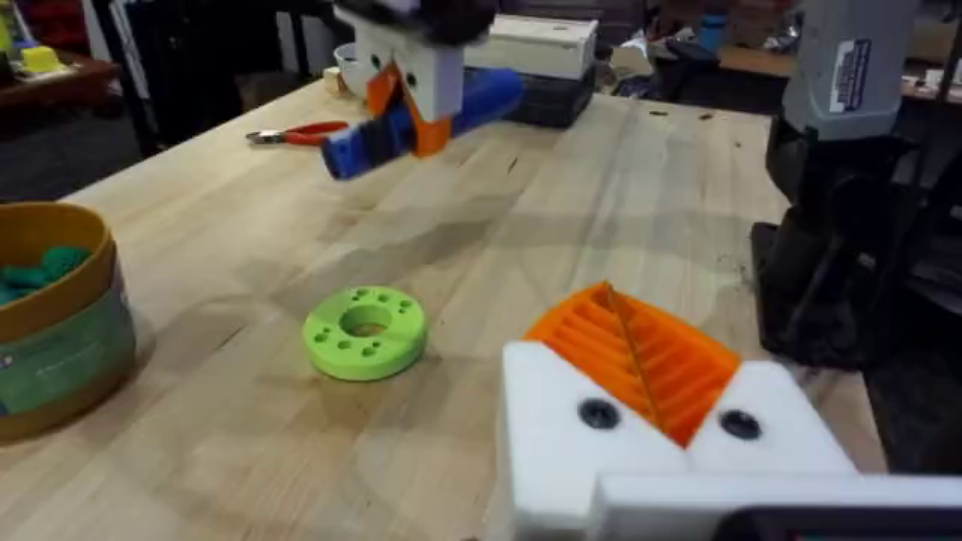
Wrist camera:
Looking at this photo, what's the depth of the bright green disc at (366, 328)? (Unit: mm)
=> 419 millimeters.
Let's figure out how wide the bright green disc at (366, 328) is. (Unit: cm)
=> 8.7 centimeters.
